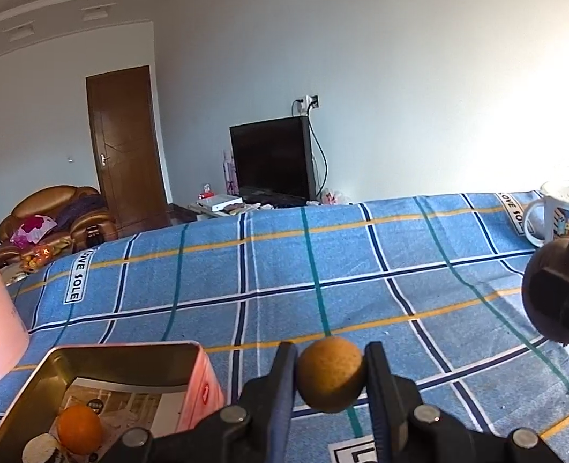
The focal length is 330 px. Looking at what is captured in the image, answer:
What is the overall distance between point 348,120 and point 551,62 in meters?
0.980

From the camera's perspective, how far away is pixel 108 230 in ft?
9.632

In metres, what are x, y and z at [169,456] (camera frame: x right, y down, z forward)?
(-0.030, 0.052, 0.061)

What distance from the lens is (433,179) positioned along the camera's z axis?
1.244 metres

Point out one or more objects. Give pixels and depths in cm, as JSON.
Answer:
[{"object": "small round tan fruit", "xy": [330, 374], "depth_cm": 9.7}, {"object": "open tin box", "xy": [88, 380], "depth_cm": 22.5}, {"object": "blue checked tablecloth", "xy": [340, 278], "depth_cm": 34.2}]

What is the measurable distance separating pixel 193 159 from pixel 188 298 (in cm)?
322.6

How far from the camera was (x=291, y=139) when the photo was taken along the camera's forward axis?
1.638 metres

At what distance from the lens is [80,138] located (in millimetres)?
3444

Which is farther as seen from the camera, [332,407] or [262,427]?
[332,407]

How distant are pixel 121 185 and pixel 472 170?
4.071 meters

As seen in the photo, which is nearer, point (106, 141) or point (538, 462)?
point (538, 462)

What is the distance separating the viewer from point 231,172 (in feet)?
7.925

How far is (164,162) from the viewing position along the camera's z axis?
13.904 ft

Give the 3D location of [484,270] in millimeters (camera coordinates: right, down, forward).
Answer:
(231, 41, 327)

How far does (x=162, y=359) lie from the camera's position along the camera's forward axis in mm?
211

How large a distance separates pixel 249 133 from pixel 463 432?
2.005 m

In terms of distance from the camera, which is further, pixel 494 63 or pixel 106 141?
pixel 106 141

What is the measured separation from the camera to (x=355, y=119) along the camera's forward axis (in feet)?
4.885
